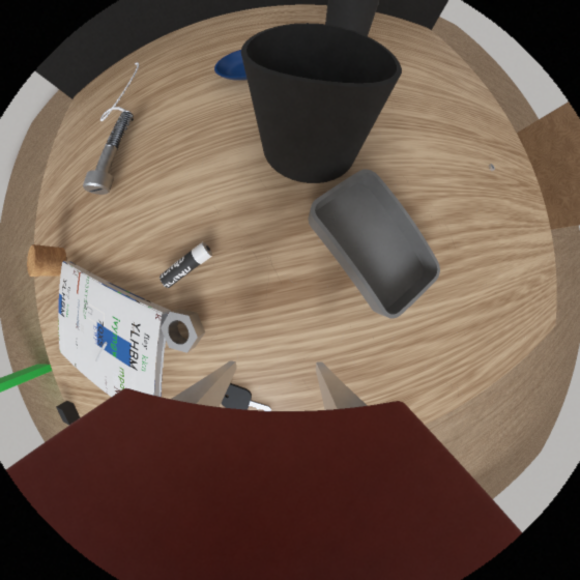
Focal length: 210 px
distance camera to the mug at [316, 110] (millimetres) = 75
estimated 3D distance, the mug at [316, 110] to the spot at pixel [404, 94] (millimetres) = 225
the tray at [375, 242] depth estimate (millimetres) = 162
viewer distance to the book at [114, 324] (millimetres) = 156
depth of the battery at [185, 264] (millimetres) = 154
